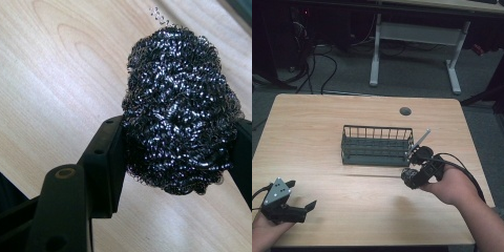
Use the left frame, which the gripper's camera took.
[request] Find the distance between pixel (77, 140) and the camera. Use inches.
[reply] 8.4 in
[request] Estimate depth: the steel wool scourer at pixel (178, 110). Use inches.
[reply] 3.1 in
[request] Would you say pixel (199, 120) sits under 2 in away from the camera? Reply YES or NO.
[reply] NO
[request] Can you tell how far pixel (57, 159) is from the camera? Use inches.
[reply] 8.6 in
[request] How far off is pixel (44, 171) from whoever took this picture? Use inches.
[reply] 8.8 in
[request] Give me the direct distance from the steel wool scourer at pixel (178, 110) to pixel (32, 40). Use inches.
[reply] 7.1 in
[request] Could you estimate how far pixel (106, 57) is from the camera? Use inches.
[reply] 7.9 in
